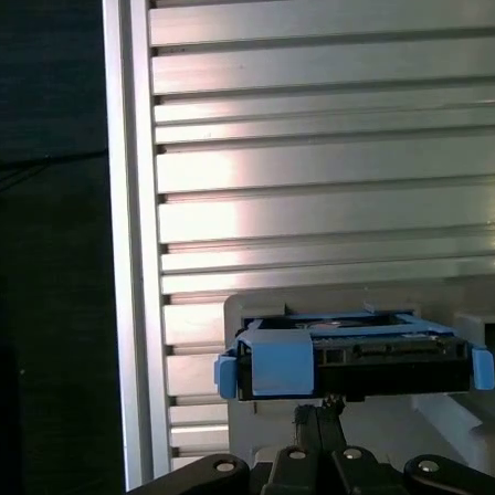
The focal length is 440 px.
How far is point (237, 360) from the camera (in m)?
0.183
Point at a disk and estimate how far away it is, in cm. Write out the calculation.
Position in the image: (351, 359)
Edge pixels: (217, 361), (490, 352)
Apparent size = sqrt((490 - 217)^2 + (361 - 352)^2) = 273 px
Actual size: about 11.2 cm
Depth = focal length * actual size / apparent size = 440 * 11.2 / 273 = 18.1 cm
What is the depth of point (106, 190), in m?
1.180
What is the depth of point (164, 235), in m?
0.345
